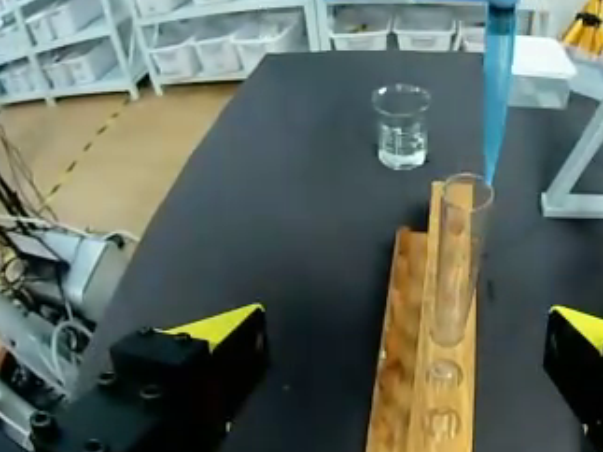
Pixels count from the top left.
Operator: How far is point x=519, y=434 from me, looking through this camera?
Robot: 236 millimeters.
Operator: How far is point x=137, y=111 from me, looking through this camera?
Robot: 2364 millimeters.
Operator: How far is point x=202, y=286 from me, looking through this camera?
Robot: 398 millimeters.
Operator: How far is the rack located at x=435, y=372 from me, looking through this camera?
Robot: 211 millimeters.
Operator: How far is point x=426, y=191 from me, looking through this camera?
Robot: 420 millimeters.
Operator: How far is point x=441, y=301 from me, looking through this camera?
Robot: 202 millimeters.
